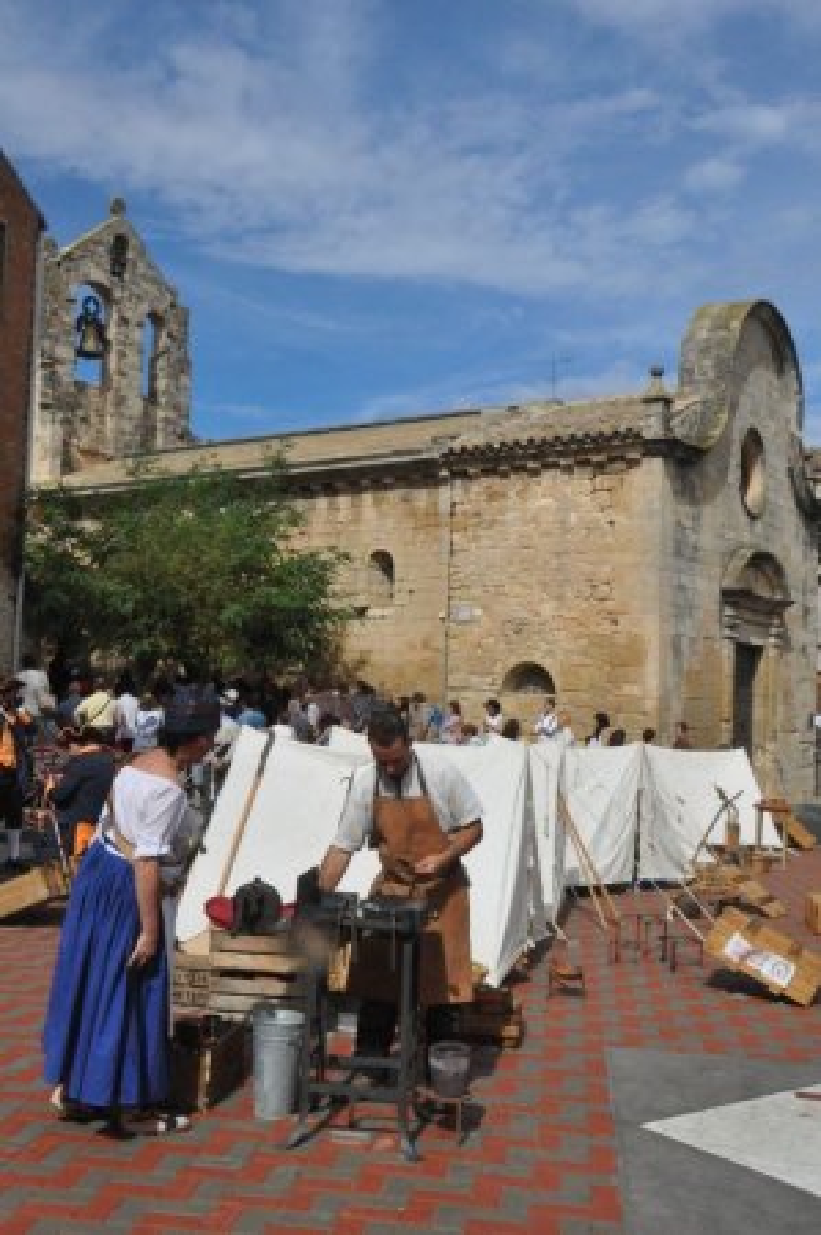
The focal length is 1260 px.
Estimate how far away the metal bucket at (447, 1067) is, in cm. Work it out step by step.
Edges: (450, 1041), (450, 1099)
True size ≈ 25.9 cm
Size in the image = 1099 - 1041 = 58 px
Depth = focal length · true size / size in the image = 1260 · 25.9 / 58 = 562.7 cm
